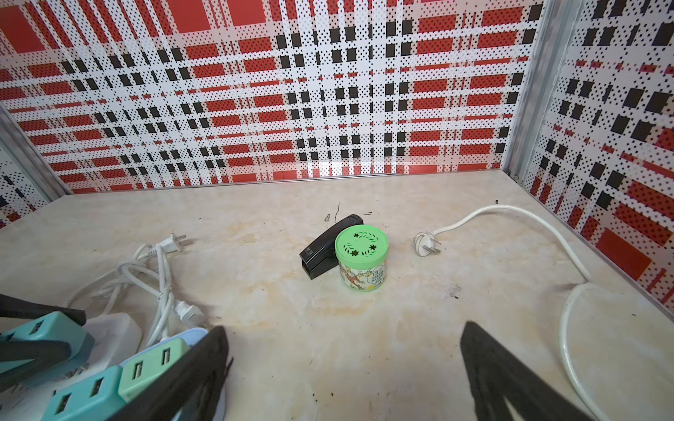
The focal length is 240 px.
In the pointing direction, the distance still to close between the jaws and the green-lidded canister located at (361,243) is 18.4 cm.
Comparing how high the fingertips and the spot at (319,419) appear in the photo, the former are higher.
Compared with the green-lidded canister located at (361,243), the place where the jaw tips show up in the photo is lower.
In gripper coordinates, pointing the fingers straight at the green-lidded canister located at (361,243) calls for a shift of 2.9 cm to the right and 8.7 cm down.
